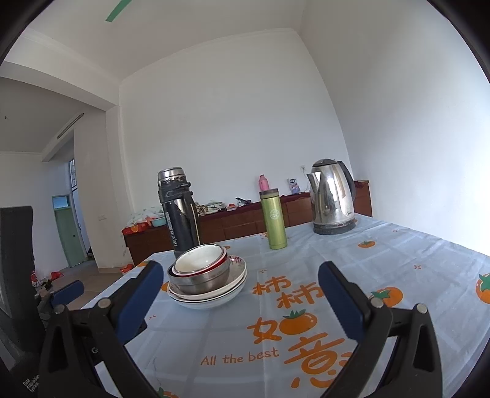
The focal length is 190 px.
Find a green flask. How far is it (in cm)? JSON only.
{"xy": [273, 219], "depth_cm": 56.1}
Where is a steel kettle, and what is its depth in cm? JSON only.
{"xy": [332, 196], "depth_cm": 56.2}
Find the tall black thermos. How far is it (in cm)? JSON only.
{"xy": [179, 211], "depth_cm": 59.4}
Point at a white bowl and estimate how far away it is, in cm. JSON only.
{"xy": [199, 260], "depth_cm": 39.2}
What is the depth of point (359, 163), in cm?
216.8
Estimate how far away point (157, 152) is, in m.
2.689
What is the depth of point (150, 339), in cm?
23.3
